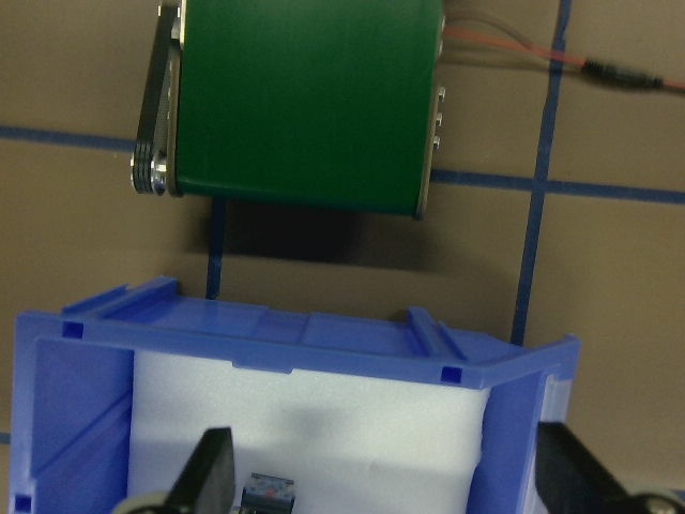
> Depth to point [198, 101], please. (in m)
approx. 0.298 m
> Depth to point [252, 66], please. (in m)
approx. 0.296 m
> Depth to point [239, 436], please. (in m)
approx. 0.368 m
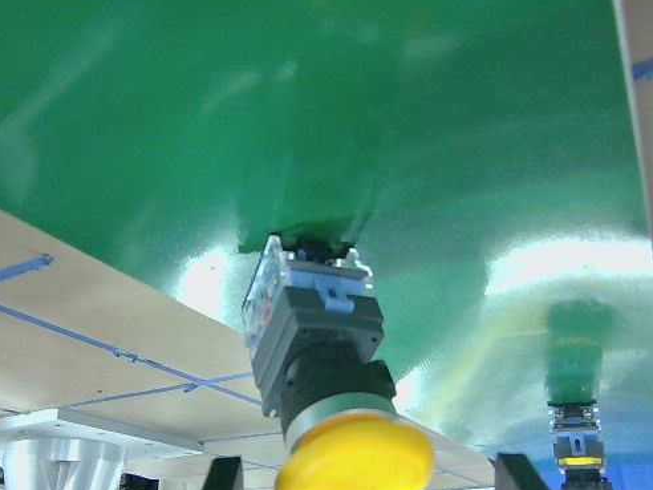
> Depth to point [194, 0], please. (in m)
approx. 0.107 m
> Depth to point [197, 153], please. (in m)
approx. 0.144 m
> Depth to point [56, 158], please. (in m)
approx. 0.143 m
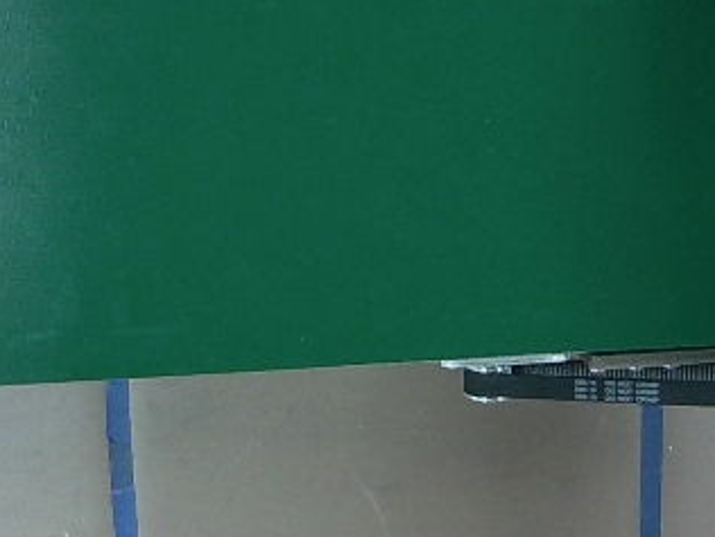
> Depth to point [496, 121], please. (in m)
approx. 0.376 m
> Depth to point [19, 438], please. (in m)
approx. 0.464 m
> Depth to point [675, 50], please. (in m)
approx. 0.375 m
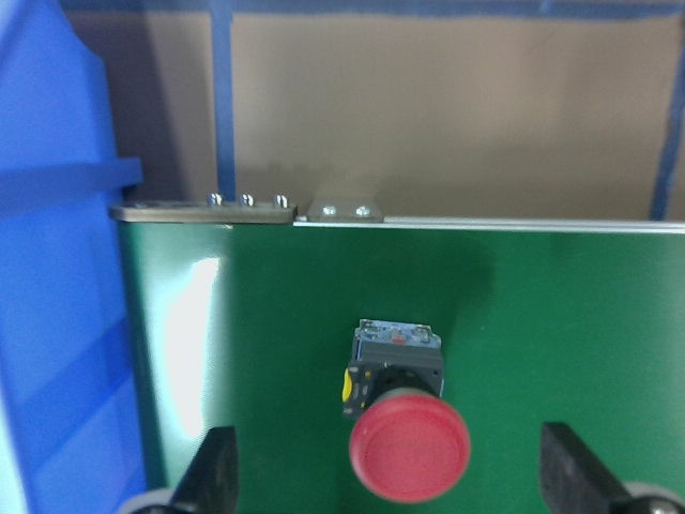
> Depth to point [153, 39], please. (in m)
approx. 0.259 m
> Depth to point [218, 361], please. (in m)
approx. 0.228 m
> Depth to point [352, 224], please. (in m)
approx. 0.212 m
